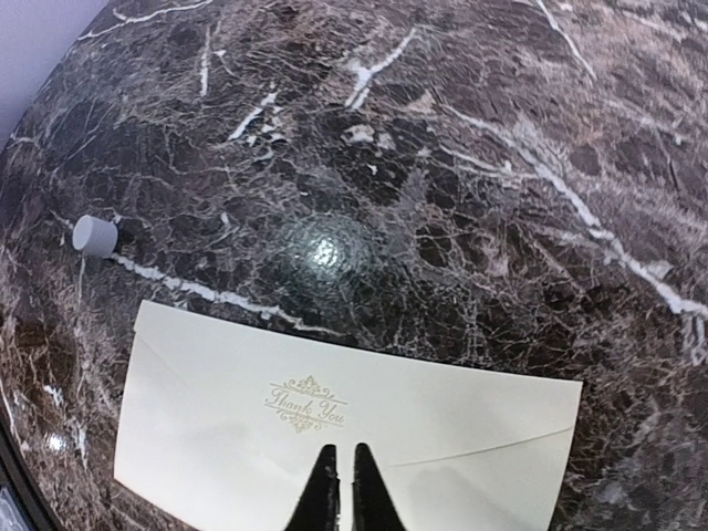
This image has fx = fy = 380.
> Farther one, point column 179, row 436 or point column 395, row 31?
Point column 395, row 31
> Farther one, point column 384, row 247 or point column 44, row 304?
Point column 44, row 304
> From where this photo was taken, how far away is point column 647, row 324?
Around 4.8 inches
> camera to point column 482, row 264 distance pls
Around 5.9 inches
> Give me the depth of point column 408, row 282.
Around 6.2 inches
> what is distance between point column 482, row 264 and point column 395, row 31
Around 5.9 inches
> Taking depth into account, what's the distance between point column 179, row 436 and point column 384, row 247?
Around 5.4 inches
